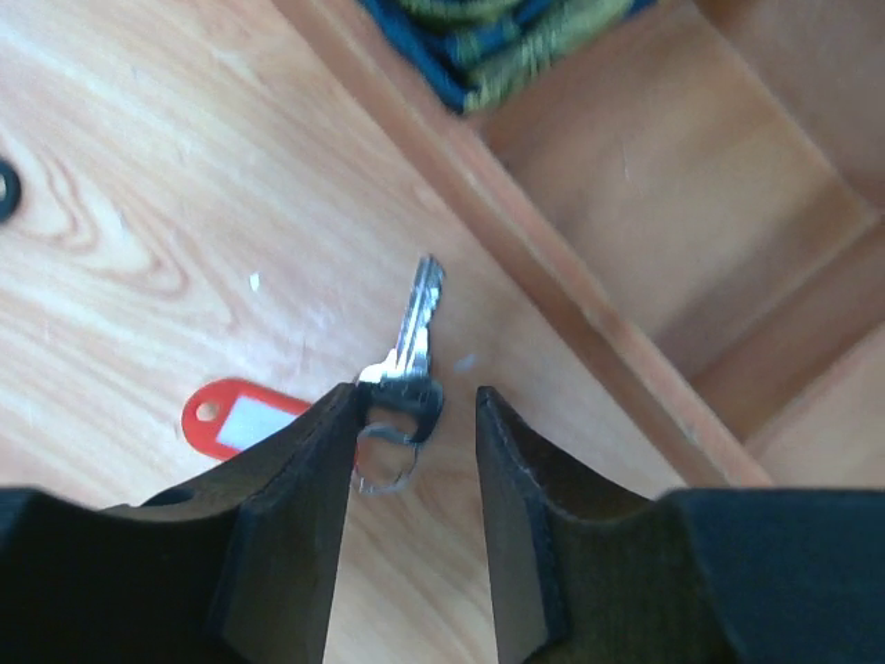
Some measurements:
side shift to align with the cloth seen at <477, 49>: right 1.4 cm
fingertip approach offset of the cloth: 2.2 cm
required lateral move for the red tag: left
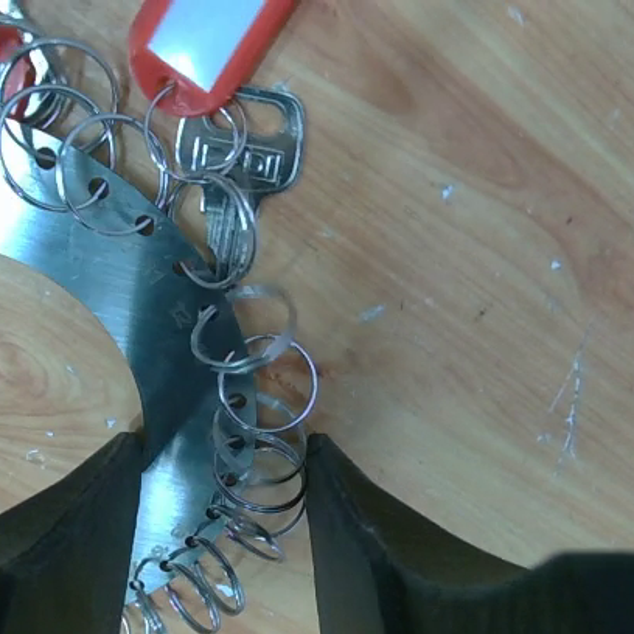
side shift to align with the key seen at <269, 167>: right 1.1 cm
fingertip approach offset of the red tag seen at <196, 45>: 3.3 cm
